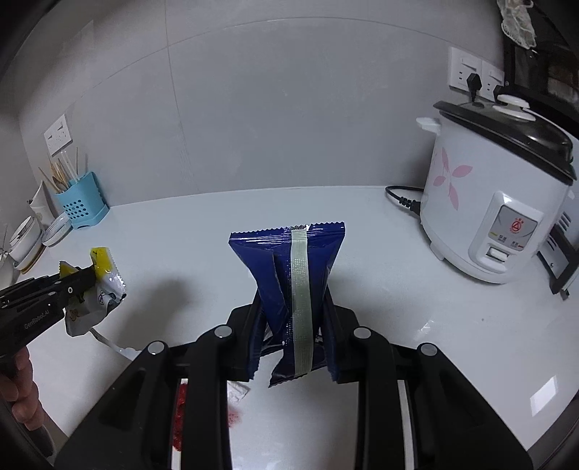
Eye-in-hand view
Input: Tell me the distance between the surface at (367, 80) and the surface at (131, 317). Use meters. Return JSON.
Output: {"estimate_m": 0.518}
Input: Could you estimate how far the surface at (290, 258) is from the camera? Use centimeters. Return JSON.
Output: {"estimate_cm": 9.5}
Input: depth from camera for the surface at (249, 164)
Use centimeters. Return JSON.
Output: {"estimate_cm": 41.4}
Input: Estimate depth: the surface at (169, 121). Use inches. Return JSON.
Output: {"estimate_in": 13.5}
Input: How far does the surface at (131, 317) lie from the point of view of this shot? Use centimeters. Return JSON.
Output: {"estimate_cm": 23.3}
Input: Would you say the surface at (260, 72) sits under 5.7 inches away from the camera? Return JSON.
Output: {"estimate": false}
